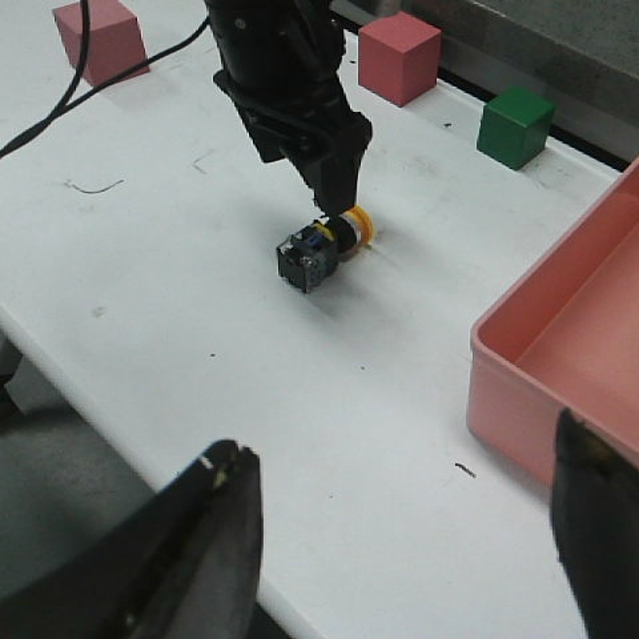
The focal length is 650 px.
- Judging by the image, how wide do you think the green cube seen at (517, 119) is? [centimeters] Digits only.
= 6.6
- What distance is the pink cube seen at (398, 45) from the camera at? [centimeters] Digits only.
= 63.1
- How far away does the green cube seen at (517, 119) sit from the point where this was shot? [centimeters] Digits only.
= 58.7
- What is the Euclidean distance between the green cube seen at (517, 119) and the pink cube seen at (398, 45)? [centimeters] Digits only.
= 14.1
